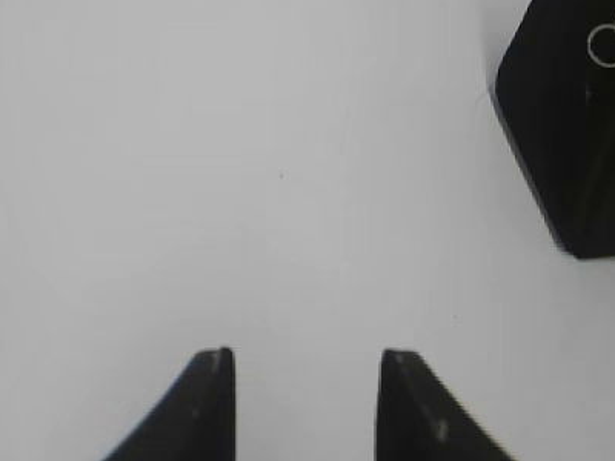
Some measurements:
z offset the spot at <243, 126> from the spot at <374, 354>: 11.2 cm
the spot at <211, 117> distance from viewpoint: 50.7 cm
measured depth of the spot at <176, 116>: 50.6 cm
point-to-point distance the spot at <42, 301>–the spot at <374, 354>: 17.8 cm
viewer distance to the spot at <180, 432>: 9.1 cm
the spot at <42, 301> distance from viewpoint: 40.2 cm
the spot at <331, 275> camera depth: 42.2 cm
